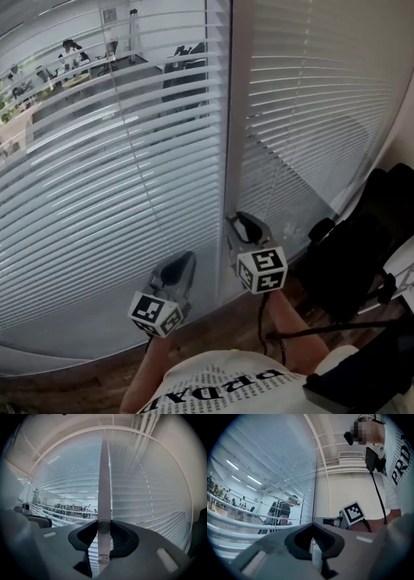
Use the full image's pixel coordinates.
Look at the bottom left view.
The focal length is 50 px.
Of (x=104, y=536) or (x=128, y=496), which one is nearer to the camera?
(x=104, y=536)

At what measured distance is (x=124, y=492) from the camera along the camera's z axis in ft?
0.49

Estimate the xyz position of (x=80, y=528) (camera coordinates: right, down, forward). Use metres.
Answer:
(-0.036, 0.049, 0.061)

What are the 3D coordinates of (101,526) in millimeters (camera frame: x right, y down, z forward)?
(-6, 69, 101)

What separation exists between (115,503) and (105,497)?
5.2 cm

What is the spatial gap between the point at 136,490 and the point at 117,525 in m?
0.13

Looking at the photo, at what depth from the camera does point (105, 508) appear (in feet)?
0.34

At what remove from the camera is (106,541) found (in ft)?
0.30

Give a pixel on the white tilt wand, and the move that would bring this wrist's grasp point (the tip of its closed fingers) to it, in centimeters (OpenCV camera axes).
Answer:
(104, 479), offset (0.7, -9.4, 0.7)

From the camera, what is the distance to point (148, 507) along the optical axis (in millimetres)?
134

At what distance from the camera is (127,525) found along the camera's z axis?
72mm

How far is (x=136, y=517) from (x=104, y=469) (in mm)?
168

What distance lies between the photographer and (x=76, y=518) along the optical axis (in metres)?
0.15

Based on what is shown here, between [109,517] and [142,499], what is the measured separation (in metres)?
0.13

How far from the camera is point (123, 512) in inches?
5.37

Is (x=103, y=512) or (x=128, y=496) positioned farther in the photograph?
(x=128, y=496)

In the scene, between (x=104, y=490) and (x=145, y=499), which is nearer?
(x=104, y=490)

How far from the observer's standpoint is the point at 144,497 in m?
0.14
